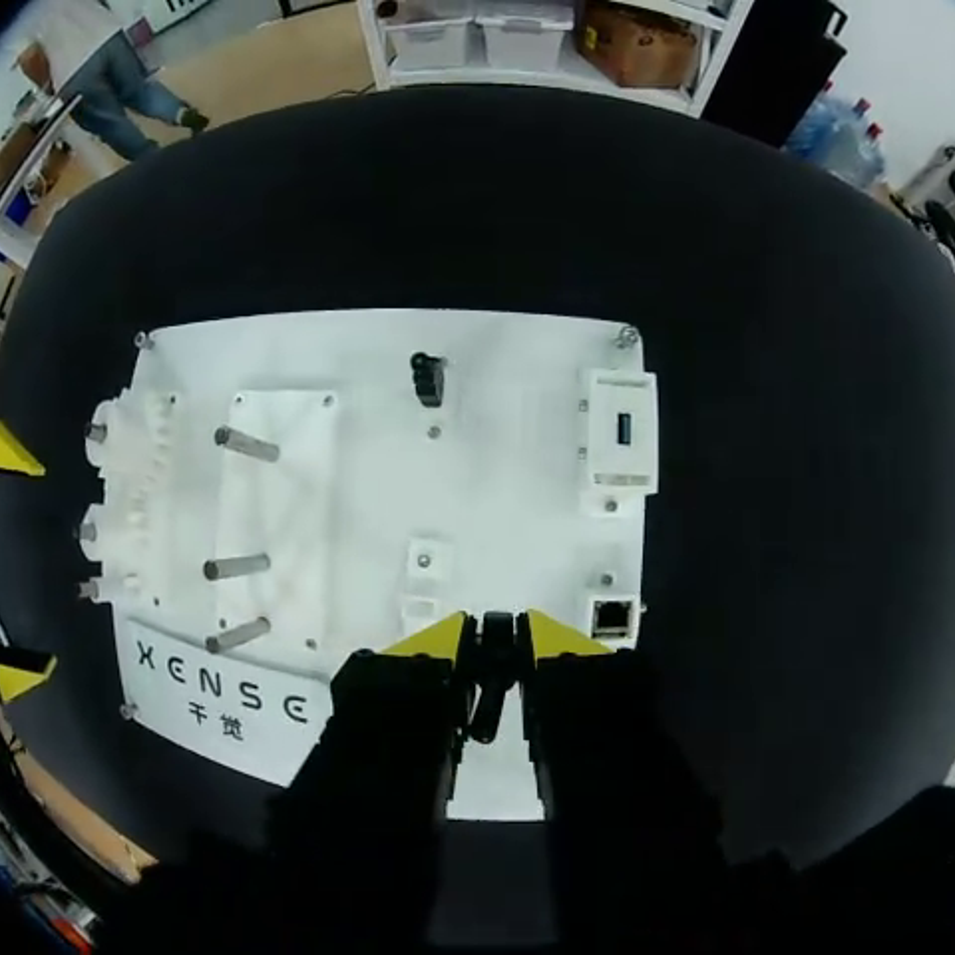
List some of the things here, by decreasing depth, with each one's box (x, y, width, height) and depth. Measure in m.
white assembly board: [84, 310, 575, 510]; 0.170 m
black plastic part: [410, 352, 34, 56]; 0.142 m
metal peg: [215, 426, 66, 38]; 0.131 m
metal peg: [205, 617, 66, 38]; 0.130 m
metal peg: [203, 553, 68, 28]; 0.122 m

